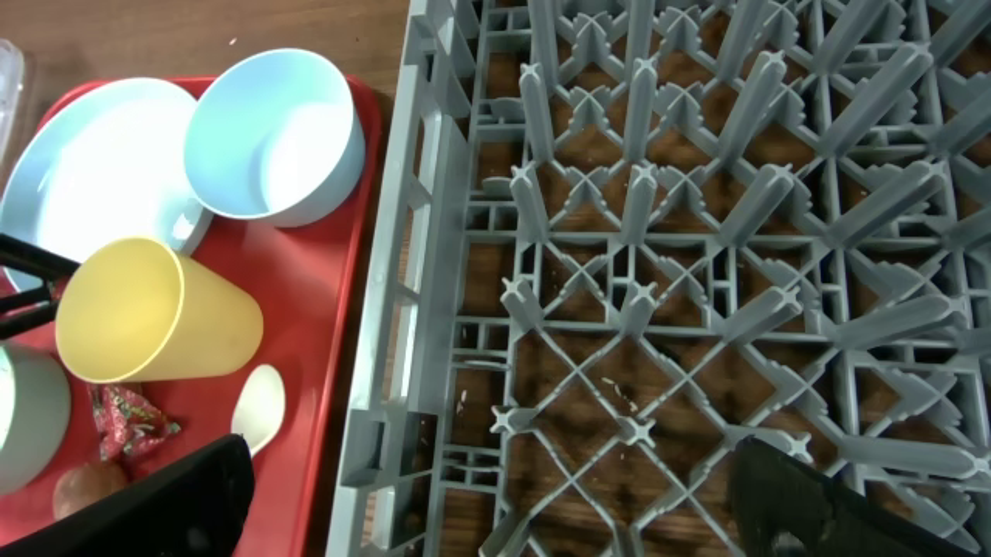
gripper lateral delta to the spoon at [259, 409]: 0.15 m to the left
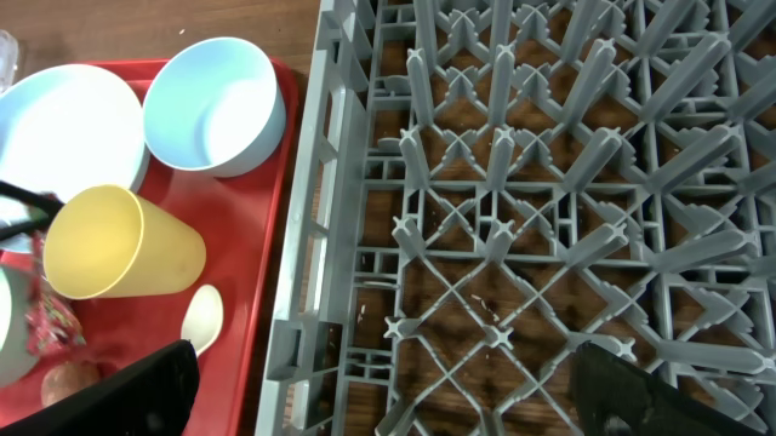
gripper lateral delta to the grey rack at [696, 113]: 0.22 m to the right
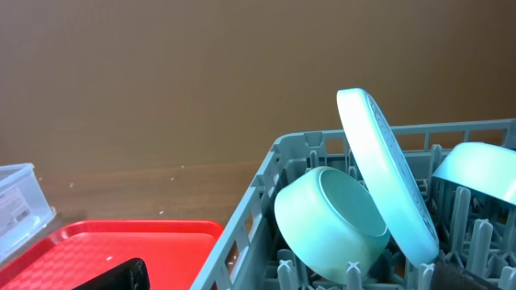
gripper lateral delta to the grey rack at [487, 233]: 0.16 m to the right
